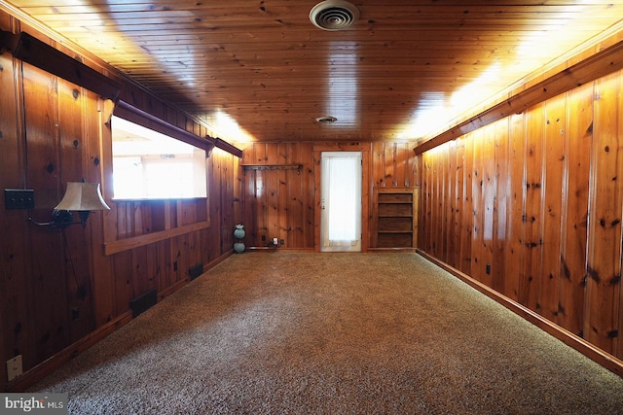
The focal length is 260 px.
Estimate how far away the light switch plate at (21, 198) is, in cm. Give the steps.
Edge pixels: (4, 198), (34, 198)
Actual size ~ 17.6 cm
Size in the image = 34 - 4 = 30 px
Depth = focal length * actual size / size in the image = 260 * 17.6 / 30 = 152.5 cm
